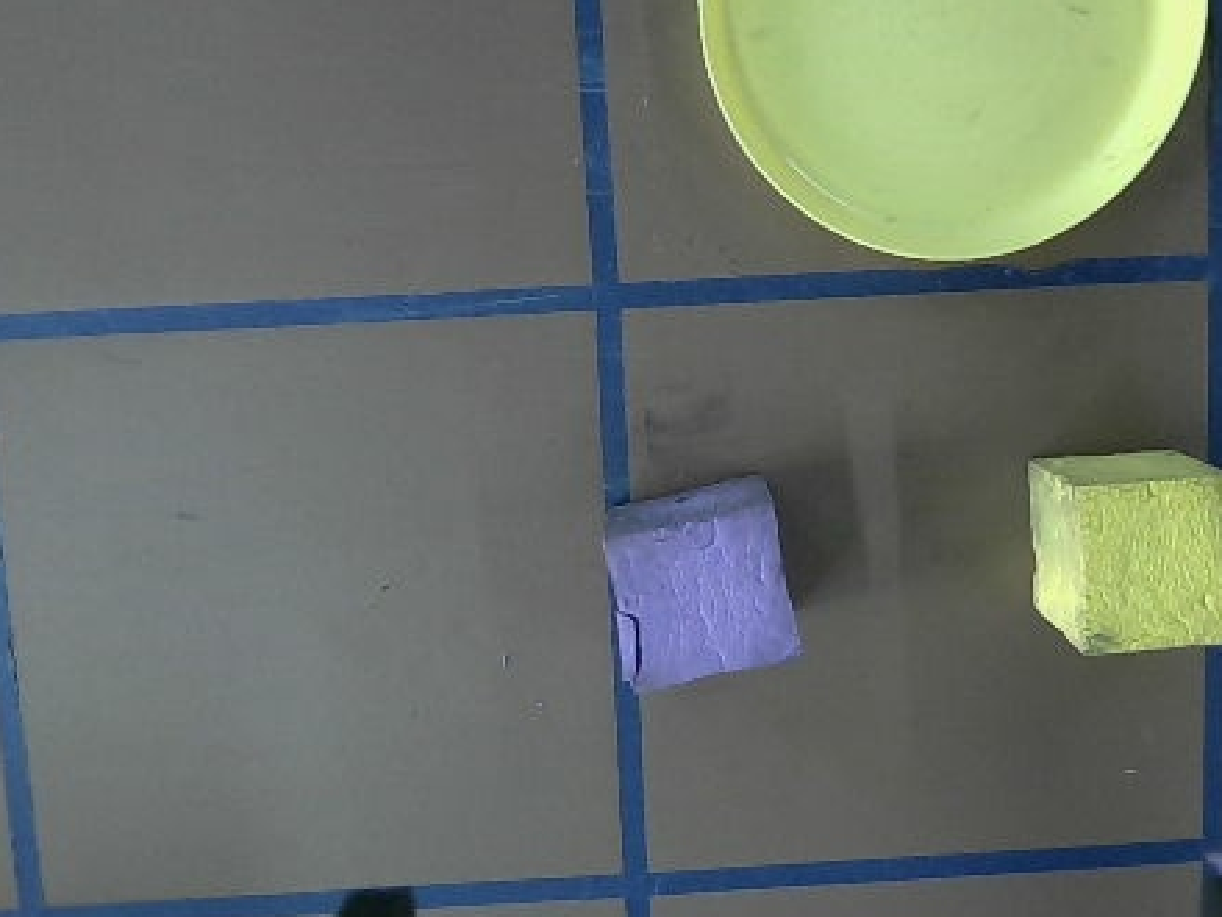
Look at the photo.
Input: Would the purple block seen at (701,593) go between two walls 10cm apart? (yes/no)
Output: yes
